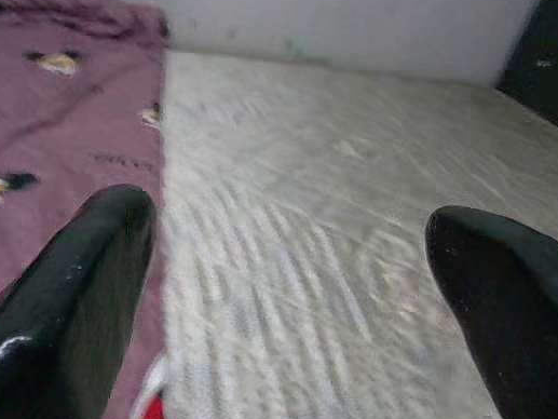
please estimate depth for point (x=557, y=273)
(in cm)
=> It's 6.9 cm away.
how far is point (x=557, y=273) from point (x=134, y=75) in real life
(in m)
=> The distance is about 1.057 m.
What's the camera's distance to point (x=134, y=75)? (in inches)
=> It's 39.4 in away.
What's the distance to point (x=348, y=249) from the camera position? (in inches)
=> 28.3 in.
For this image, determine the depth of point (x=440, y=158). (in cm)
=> Point (x=440, y=158) sits about 107.6 cm away.
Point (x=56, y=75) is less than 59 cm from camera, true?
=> Nope
